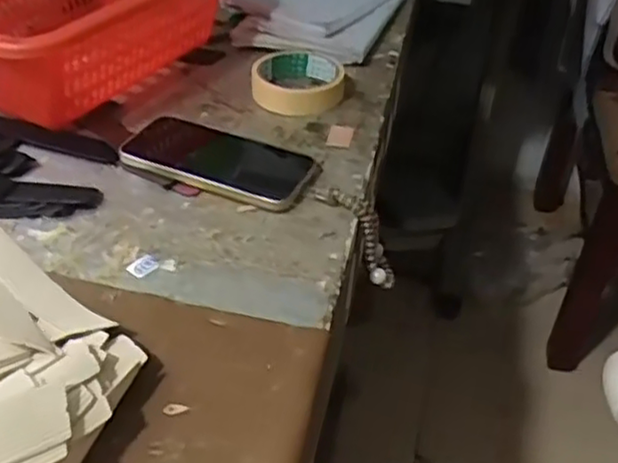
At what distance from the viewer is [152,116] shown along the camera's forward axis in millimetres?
654

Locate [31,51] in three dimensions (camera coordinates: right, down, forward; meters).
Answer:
(-0.216, -0.140, 0.528)

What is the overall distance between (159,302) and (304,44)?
387 mm

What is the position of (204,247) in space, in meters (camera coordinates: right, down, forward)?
(-0.077, 0.012, 0.506)

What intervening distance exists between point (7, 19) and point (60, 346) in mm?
471

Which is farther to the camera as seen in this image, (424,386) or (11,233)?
(424,386)

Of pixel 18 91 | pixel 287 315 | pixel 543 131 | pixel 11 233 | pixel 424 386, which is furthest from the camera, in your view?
pixel 543 131

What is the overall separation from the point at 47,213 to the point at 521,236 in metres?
1.31

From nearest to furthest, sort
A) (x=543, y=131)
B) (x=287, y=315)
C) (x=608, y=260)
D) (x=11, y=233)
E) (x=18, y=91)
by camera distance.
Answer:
(x=287, y=315) < (x=11, y=233) < (x=18, y=91) < (x=608, y=260) < (x=543, y=131)

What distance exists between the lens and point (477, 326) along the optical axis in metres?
1.41

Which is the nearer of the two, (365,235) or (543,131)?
(365,235)

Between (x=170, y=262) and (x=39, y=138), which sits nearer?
(x=170, y=262)

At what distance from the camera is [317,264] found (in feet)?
1.65

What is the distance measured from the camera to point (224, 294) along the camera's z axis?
47.2cm

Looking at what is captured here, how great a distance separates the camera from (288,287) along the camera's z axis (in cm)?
48.1

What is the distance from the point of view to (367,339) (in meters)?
1.33

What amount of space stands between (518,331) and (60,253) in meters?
1.13

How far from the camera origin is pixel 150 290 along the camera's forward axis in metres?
0.48

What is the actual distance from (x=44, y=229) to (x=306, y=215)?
0.659ft

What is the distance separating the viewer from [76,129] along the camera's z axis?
0.63m

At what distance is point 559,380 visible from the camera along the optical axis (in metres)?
1.37

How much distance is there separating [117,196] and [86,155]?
0.07 meters

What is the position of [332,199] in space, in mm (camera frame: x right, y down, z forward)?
(18, -26, 544)
